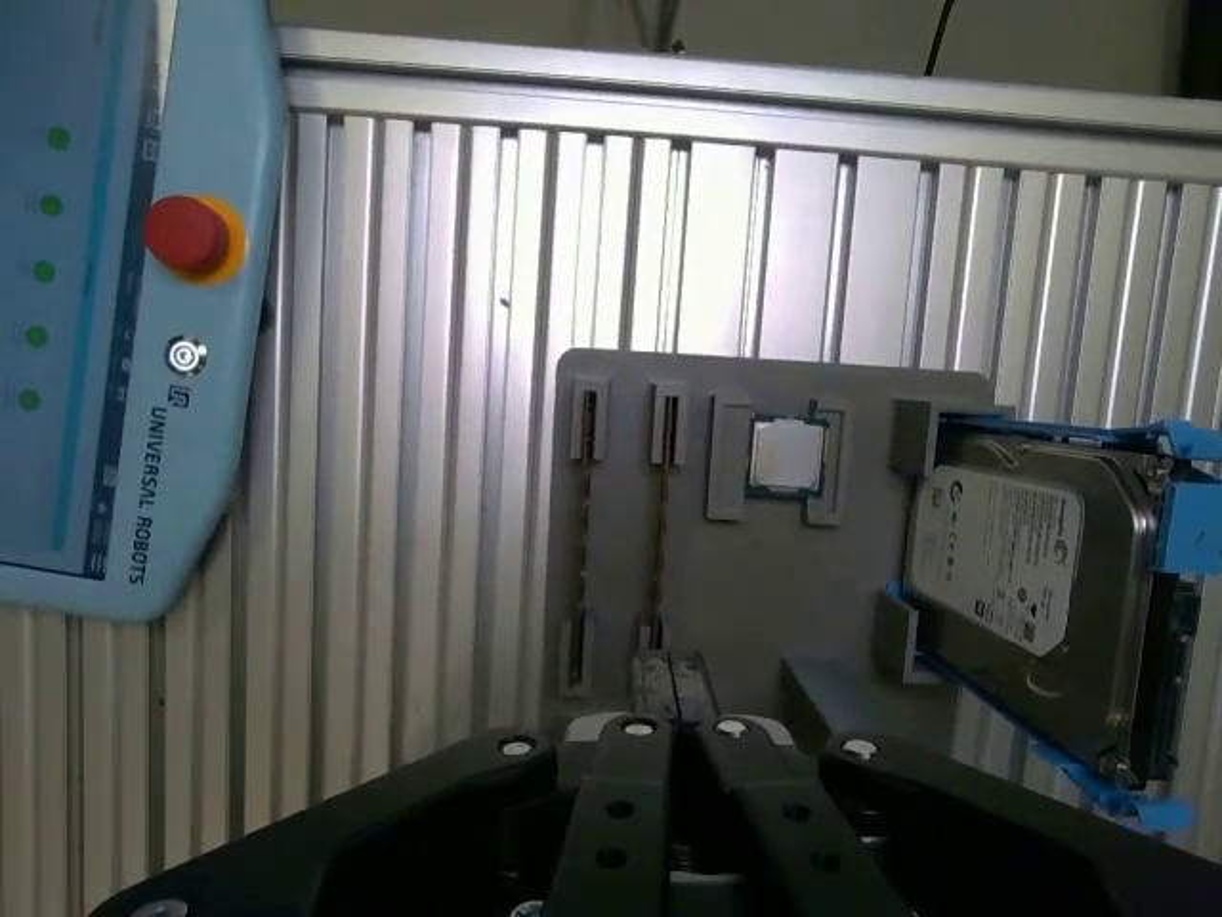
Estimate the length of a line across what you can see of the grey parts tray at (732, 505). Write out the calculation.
Real size ≈ 17.0 cm
Edge pixels: (550, 531), (903, 550)
Size in the image = √((903 - 550)² + (550 - 531)²) = 354 px
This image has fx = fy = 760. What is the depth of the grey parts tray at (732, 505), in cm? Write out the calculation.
Depth = focal length × real size / size in the image = 760 × 17.0 / 354 = 36.5 cm
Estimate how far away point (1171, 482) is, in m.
0.210
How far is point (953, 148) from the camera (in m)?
0.352
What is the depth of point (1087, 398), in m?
0.366
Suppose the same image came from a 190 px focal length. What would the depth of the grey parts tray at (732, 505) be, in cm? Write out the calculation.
Depth = focal length × real size / size in the image = 190 × 17.0 / 354 = 9.1 cm
